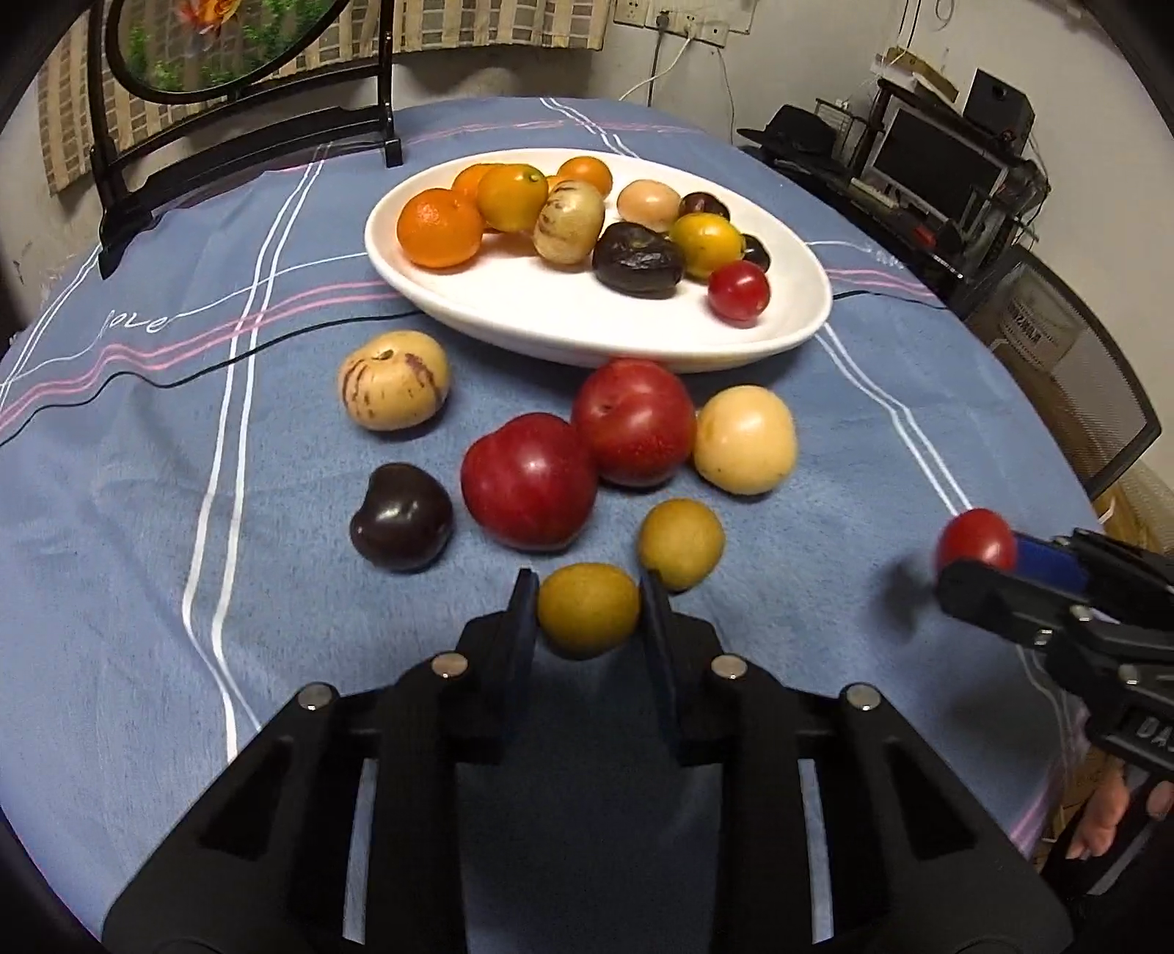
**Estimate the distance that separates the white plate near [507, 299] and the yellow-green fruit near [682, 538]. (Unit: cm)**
It comes to 13.8 centimeters.

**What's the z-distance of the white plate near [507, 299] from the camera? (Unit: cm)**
Depth: 19.7 centimeters.

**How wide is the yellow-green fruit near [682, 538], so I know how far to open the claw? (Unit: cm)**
Best guess: 2.5 centimeters.

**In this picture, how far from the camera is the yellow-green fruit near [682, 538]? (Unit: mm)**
It's about 123 millimeters away.

